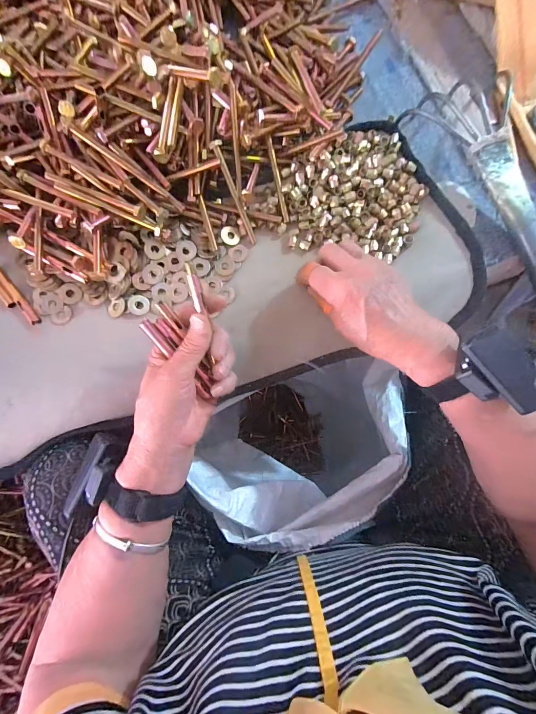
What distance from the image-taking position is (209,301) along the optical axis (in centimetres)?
27.9

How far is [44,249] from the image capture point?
33.5cm

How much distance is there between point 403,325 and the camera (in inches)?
10.88

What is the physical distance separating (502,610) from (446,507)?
15.5 cm

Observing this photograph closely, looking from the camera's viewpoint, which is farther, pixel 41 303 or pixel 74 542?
pixel 41 303

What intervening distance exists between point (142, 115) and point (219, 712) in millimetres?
472

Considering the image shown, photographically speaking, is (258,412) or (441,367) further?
(258,412)

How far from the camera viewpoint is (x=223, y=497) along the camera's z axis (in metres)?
0.37

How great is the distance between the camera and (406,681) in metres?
0.18

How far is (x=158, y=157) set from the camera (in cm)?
31.4

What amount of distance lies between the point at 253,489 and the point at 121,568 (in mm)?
158

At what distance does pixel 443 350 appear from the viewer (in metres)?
0.27

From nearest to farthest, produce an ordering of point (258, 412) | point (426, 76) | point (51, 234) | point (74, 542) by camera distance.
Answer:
point (74, 542) < point (51, 234) < point (426, 76) < point (258, 412)

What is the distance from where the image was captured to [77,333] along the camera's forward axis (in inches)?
13.46

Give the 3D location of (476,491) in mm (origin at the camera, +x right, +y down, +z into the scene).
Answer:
(218, 141, 343)

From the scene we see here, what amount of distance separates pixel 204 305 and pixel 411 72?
394 mm

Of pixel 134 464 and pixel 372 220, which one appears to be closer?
pixel 134 464

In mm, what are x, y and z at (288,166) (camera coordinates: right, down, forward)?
(22, -208, 357)

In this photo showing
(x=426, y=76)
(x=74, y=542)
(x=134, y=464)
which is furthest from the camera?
(x=426, y=76)

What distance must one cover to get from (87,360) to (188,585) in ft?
0.85

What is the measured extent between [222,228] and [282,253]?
71 mm

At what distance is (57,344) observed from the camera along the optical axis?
0.34 meters

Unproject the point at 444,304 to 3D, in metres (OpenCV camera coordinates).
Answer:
(0.184, -0.055, 0.341)
